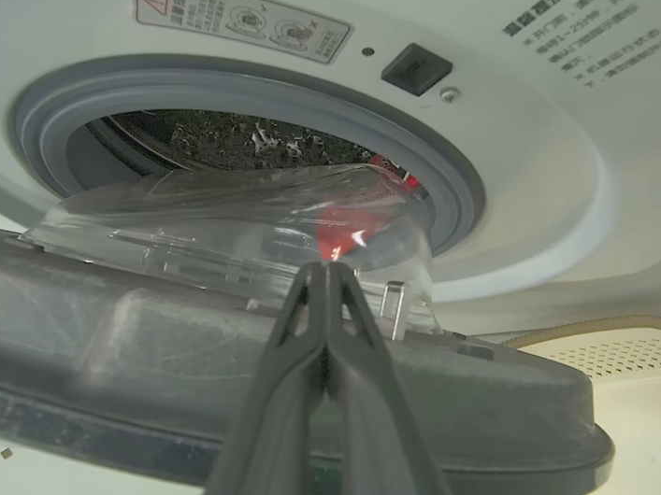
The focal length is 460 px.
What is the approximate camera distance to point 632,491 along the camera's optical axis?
455 mm

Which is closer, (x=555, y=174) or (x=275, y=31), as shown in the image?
(x=275, y=31)

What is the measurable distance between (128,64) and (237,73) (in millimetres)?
54

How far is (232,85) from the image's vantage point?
0.212m

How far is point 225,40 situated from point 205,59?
0.057 feet

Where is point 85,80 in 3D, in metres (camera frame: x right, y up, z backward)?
(-0.124, 0.084, -0.227)

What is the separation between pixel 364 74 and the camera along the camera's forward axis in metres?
0.203

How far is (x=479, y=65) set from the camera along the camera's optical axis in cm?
18.5

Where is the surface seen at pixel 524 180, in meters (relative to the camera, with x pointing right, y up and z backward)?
(0.105, 0.036, -0.256)

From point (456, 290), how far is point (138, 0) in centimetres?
34.6

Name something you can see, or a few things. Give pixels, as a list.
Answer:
- washing machine door [82, 347]

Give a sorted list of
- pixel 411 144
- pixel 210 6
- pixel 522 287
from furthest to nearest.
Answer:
1. pixel 522 287
2. pixel 411 144
3. pixel 210 6

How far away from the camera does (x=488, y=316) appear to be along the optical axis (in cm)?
46.2

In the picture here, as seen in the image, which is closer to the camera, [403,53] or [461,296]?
[403,53]

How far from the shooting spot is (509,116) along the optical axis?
8.25 inches

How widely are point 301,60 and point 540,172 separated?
13.7 centimetres

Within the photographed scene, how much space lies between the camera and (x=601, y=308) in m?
0.386

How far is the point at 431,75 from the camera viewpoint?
0.196m
